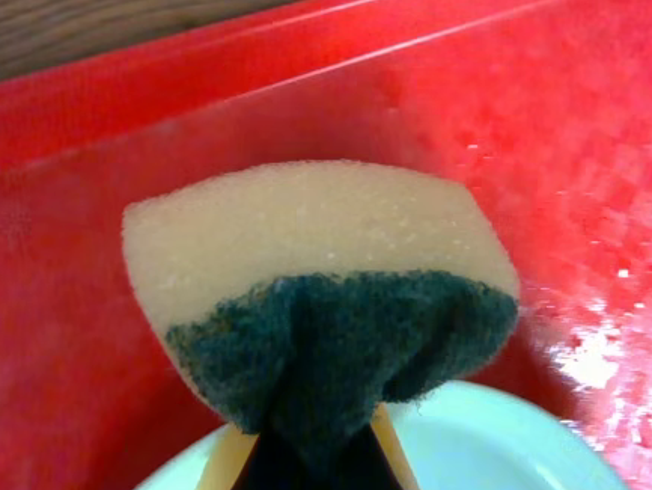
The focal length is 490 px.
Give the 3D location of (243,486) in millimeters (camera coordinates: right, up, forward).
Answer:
(-10, -30, 60)

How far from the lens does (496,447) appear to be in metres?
0.147

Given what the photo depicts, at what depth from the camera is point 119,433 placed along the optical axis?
12.9 cm

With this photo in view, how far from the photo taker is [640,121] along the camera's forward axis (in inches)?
7.23

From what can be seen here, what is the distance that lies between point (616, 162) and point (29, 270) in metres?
0.195

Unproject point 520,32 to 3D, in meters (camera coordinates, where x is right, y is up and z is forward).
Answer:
(0.069, 0.076, 0.173)

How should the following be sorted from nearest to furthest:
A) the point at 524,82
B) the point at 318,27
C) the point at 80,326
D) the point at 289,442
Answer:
the point at 289,442 → the point at 80,326 → the point at 318,27 → the point at 524,82

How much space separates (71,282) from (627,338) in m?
0.181

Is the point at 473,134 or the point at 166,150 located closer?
the point at 166,150

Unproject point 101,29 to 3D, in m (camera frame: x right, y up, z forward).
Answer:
(-0.065, 0.063, 0.141)

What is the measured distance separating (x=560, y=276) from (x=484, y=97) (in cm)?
6.7

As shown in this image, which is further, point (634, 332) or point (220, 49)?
point (634, 332)

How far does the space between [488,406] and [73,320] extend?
0.118 metres

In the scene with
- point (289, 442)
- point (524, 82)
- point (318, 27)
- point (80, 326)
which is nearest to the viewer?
point (289, 442)

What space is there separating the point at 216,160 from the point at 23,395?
8.0cm

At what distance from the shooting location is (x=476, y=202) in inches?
6.36

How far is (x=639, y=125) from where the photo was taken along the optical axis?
7.21 inches

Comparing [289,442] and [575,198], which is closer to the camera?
[289,442]

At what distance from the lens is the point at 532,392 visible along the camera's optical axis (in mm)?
161

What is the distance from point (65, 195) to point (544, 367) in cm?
15.7

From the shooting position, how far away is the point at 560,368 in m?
0.165

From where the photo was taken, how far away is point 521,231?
0.166 metres

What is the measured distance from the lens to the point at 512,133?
0.552 ft
